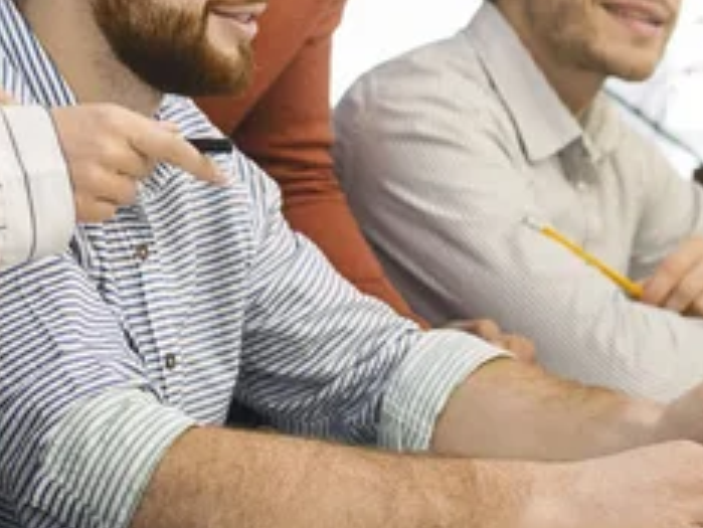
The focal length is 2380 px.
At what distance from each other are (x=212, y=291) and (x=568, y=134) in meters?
0.93

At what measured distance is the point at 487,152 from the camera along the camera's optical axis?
8.63ft

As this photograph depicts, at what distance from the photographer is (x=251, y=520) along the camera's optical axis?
5.25ft

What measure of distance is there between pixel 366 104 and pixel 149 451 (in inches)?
44.9

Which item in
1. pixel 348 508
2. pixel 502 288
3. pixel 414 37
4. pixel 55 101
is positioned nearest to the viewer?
pixel 348 508

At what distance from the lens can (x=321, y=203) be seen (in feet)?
8.27

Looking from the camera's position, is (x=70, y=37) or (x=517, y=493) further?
(x=70, y=37)

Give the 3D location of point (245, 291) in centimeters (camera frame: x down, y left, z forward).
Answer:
(2, 9, 197)

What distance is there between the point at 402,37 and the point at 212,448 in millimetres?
1774

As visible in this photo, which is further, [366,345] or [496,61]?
[496,61]

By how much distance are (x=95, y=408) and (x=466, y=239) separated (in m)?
0.98

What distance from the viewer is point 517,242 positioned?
8.36ft

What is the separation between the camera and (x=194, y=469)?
1606 mm

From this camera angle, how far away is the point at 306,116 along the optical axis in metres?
2.57

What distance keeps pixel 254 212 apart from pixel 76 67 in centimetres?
20

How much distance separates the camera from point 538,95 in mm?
2765

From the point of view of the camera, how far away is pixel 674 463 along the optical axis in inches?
63.4

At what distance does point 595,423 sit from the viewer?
192 cm

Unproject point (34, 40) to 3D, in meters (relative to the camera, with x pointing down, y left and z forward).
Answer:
(-0.18, 0.25, 1.91)

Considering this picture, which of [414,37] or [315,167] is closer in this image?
[315,167]

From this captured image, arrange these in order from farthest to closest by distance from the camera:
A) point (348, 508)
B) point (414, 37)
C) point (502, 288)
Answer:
point (414, 37), point (502, 288), point (348, 508)

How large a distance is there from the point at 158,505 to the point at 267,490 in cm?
7

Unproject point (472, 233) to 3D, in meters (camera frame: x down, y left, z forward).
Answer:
(-0.03, -0.13, 2.56)
